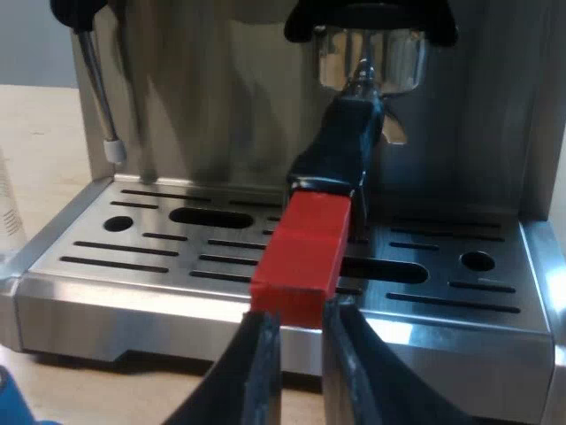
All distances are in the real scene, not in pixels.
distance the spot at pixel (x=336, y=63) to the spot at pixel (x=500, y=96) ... 12.1 centimeters
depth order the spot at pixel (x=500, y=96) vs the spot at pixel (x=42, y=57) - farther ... the spot at pixel (x=42, y=57)
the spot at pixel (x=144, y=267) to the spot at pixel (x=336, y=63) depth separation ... 5.6 centimeters
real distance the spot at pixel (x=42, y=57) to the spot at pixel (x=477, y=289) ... 67.8 centimeters
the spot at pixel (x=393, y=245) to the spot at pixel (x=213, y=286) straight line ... 11.1 centimeters
